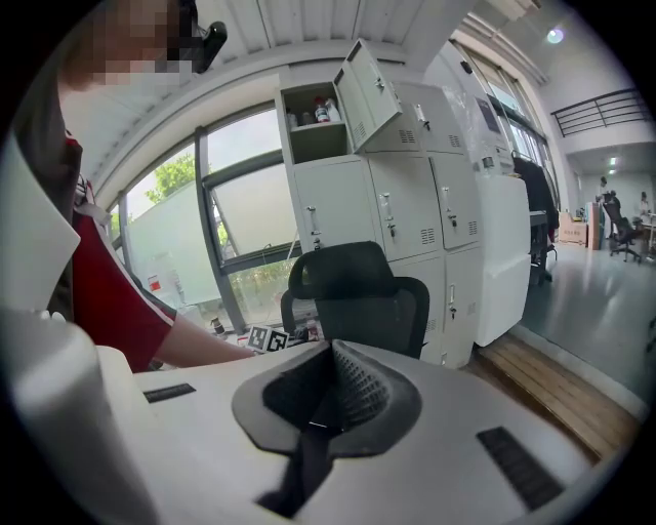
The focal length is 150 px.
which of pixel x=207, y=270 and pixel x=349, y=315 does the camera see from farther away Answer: Pixel x=207, y=270
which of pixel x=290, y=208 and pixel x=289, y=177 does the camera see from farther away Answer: Pixel x=290, y=208
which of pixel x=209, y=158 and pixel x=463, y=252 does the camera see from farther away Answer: Pixel x=209, y=158
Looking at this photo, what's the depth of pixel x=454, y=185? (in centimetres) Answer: 56.4 cm
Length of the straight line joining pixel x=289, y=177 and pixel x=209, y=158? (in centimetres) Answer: 145.0 cm
